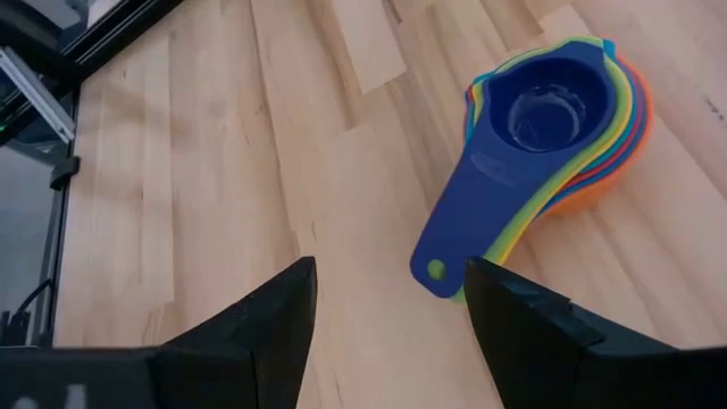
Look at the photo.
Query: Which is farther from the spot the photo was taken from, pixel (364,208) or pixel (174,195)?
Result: That's pixel (174,195).
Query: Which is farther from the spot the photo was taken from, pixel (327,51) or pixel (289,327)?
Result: That's pixel (327,51).
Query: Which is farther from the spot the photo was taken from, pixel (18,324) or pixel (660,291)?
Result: That's pixel (18,324).
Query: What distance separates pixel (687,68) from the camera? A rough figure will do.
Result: Close to 21 cm.
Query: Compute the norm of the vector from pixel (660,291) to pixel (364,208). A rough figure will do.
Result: The distance is about 18 cm.
